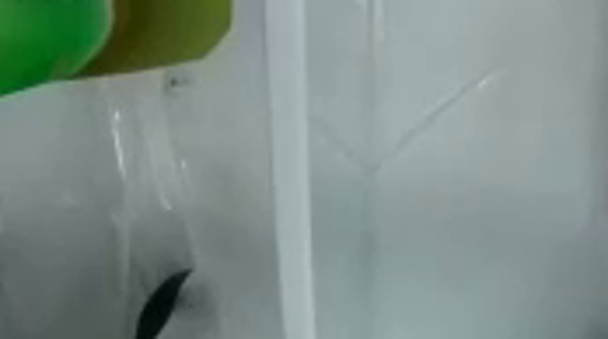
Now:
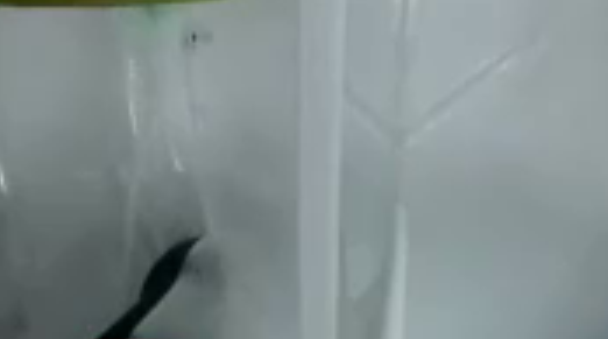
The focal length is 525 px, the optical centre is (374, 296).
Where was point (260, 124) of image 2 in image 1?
[240, 161]
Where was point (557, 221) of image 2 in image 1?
[524, 238]
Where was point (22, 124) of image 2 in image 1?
[14, 169]
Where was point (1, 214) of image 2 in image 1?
[0, 256]
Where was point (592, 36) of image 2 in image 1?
[548, 65]
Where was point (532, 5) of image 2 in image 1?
[490, 38]
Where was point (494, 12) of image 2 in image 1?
[454, 47]
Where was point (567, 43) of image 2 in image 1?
[525, 72]
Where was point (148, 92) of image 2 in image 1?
[133, 135]
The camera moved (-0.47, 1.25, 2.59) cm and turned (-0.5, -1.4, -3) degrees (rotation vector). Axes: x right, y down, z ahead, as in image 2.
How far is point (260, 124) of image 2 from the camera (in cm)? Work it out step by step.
In image 1: (240, 161)
Lens distortion: too large to triangulate
Estimated depth ~ 36.3 cm
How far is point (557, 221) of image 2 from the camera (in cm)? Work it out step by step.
In image 1: (524, 238)
Lens distortion: too large to triangulate
Estimated depth ~ 37.6 cm
